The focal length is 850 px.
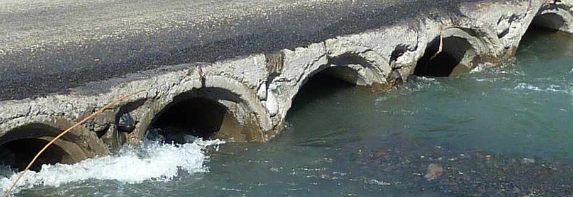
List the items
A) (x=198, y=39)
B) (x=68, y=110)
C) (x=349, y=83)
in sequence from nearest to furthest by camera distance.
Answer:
(x=68, y=110)
(x=198, y=39)
(x=349, y=83)

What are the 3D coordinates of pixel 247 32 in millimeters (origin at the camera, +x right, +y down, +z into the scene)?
(-653, -1109, 14309)

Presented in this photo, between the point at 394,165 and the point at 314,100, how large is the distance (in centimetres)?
358

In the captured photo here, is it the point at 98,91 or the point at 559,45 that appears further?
the point at 559,45

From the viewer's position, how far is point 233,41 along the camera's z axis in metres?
13.9

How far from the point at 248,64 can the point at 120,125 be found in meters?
2.31

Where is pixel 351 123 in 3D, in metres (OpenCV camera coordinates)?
(1.14, 0.45, 14.86)

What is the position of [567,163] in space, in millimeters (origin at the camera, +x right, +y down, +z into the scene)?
(4288, 994, 12973)

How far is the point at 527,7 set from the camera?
58.2ft

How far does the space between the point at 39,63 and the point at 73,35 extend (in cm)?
137

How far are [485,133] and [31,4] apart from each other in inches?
337

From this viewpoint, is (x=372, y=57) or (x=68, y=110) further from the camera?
(x=372, y=57)

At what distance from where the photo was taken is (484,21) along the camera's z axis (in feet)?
55.7

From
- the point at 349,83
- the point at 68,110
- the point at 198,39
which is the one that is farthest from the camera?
the point at 349,83

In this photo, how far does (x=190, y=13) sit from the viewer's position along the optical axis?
15250mm

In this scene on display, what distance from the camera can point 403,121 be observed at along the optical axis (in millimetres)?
14783

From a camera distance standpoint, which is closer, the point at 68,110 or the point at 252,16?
the point at 68,110

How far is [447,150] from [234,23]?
4290 mm

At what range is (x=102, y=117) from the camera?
11.9 meters

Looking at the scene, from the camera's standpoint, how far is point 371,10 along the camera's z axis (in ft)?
52.2

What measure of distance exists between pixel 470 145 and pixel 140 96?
17.5ft

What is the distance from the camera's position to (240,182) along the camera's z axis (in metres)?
12.3

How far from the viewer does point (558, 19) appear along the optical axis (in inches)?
798
